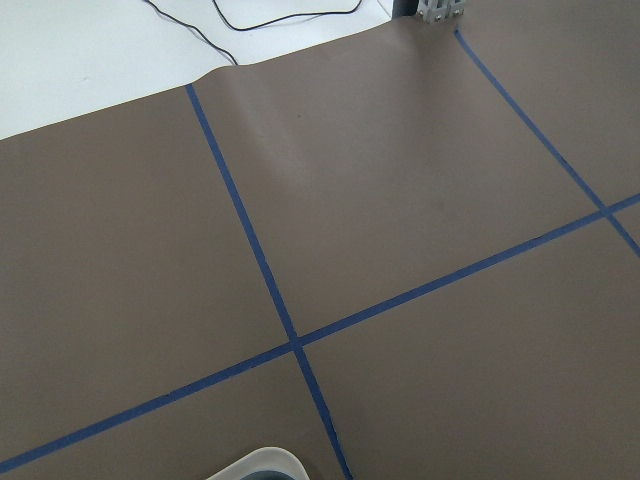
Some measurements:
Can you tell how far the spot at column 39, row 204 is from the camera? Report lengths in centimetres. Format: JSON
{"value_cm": 55.2}
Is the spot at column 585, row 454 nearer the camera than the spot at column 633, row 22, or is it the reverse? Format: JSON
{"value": "spot at column 585, row 454"}
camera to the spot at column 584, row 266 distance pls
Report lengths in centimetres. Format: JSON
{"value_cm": 52.0}
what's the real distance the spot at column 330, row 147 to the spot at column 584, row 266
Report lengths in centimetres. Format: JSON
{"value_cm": 32.8}
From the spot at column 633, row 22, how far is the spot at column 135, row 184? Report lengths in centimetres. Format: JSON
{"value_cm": 77.3}
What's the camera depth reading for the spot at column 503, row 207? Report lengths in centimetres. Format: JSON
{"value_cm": 55.6}
